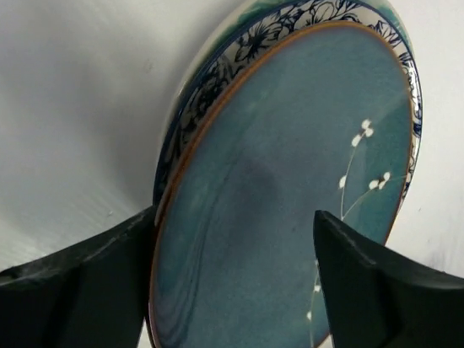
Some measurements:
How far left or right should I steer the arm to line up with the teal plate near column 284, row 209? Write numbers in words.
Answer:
Three centimetres right.
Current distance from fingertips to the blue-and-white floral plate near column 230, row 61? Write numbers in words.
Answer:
Seven centimetres.
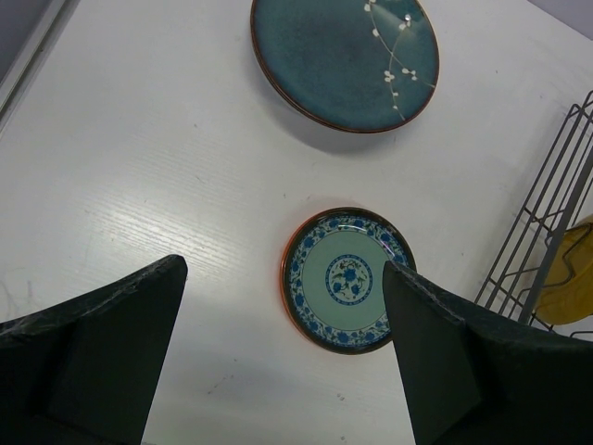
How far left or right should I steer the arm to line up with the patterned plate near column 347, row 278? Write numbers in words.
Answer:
Six centimetres right.
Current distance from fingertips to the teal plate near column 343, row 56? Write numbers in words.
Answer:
Thirty-three centimetres.
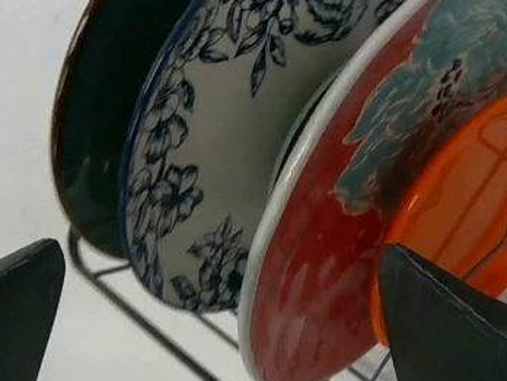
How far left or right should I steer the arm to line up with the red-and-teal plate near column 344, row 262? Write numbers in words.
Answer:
Five centimetres right.
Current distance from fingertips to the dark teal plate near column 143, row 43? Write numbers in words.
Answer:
Eleven centimetres.
